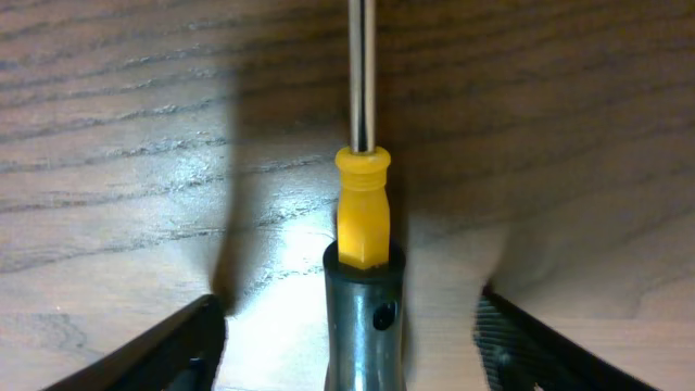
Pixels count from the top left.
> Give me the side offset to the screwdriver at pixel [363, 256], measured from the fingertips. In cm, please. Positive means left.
-0.4
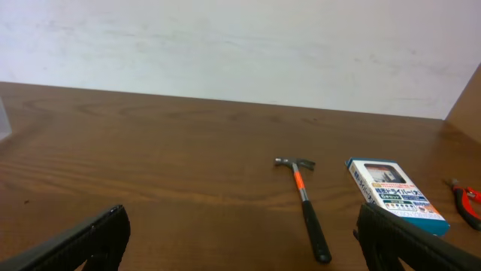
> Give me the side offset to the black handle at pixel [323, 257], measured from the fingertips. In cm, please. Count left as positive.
-9.2
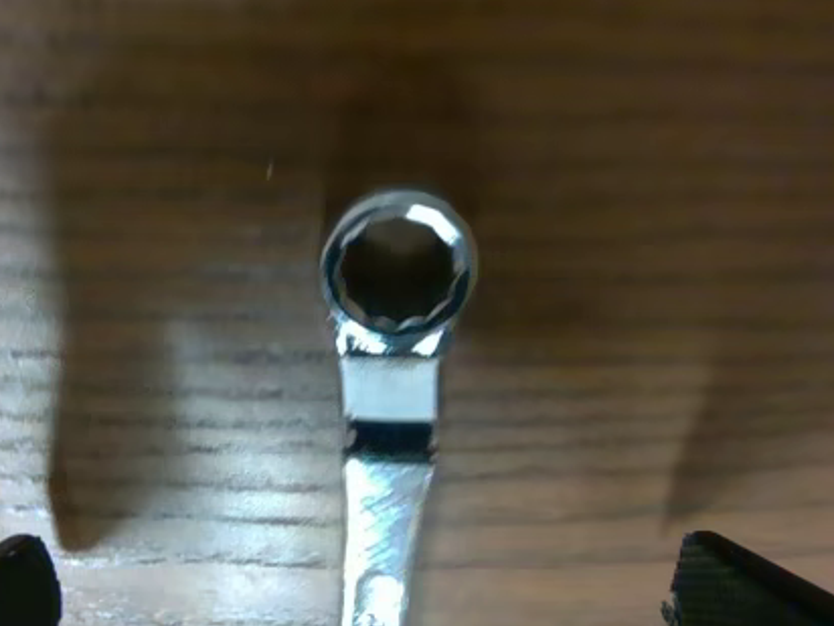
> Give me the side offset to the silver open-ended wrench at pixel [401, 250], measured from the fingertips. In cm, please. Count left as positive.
-0.6
